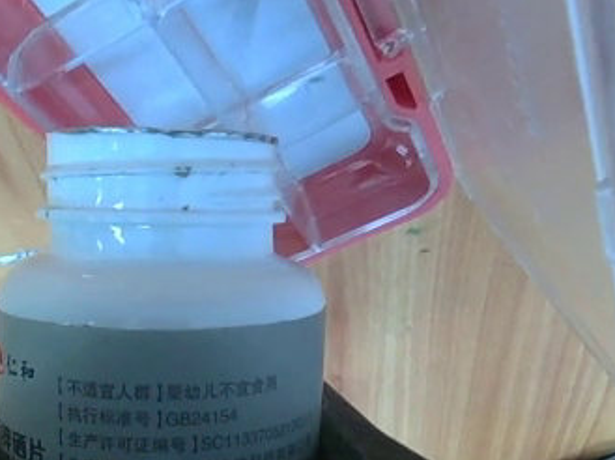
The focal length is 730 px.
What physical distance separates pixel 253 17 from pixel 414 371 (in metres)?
0.15

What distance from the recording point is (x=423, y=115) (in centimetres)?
14.7

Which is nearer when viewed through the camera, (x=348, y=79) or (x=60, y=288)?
(x=60, y=288)

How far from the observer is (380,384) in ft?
0.83

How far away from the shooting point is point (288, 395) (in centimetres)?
9.7

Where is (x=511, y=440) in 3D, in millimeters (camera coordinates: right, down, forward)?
(83, 87, 308)

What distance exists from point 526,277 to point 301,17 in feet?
0.39

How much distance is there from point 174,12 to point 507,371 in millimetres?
184

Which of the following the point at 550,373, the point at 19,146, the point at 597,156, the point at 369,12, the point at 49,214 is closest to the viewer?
the point at 597,156

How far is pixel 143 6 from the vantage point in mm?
130

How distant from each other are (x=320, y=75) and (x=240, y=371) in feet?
0.25

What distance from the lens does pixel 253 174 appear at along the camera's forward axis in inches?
3.93

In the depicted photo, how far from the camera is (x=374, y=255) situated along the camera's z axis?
0.663 ft

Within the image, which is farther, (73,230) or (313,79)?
(313,79)

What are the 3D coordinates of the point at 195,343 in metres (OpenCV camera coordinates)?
(-0.014, 0.014, 0.087)

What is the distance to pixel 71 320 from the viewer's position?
0.285 ft

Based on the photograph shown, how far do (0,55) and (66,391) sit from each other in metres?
0.06

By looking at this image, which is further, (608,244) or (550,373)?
(550,373)

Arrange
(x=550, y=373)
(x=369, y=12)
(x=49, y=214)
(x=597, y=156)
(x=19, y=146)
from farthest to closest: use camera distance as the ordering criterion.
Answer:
(x=550, y=373), (x=19, y=146), (x=369, y=12), (x=49, y=214), (x=597, y=156)

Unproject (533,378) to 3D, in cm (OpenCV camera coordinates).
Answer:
(8.0, 5.4, 27.0)

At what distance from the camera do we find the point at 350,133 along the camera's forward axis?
16.0 centimetres

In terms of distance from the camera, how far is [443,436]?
295 mm

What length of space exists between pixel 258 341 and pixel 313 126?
2.90 inches
